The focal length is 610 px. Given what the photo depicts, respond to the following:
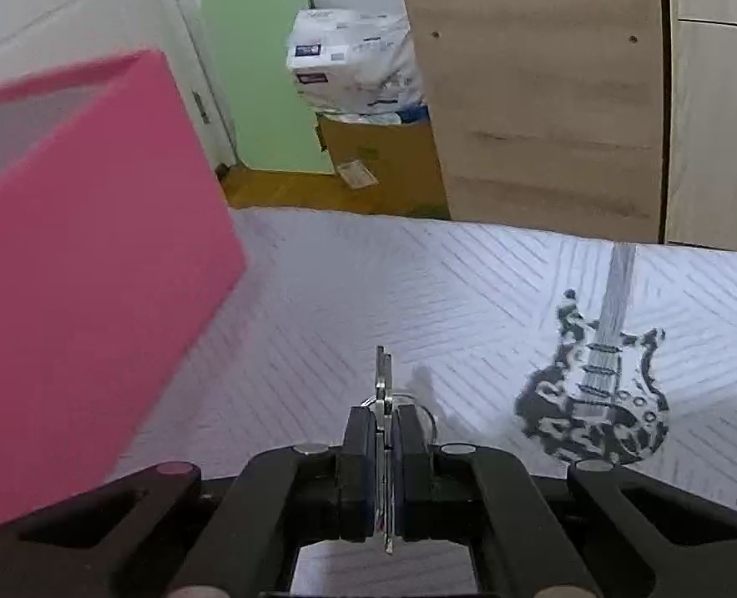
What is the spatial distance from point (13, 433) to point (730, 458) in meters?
0.22

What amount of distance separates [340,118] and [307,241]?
1.18m

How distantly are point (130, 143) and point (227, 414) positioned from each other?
0.332 feet

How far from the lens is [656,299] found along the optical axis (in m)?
0.20

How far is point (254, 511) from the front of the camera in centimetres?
7.7

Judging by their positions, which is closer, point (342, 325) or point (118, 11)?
point (342, 325)

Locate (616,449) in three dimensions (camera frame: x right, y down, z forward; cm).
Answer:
(7.3, 4.5, 17.1)

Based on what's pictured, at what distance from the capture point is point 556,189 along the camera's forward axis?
1.11 metres

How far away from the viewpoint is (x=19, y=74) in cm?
120.6

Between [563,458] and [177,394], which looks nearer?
[563,458]

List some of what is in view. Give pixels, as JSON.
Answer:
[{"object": "thin flat silver key", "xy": [385, 389]}]

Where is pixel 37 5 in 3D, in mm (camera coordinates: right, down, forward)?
(-791, -690, 1202)

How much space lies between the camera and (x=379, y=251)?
0.836ft

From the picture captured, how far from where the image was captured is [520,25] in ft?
3.02

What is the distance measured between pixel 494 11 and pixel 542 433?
3.010 ft

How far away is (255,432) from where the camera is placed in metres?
0.20

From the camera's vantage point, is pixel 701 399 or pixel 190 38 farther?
pixel 190 38

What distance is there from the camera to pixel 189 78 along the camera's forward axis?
5.464 ft
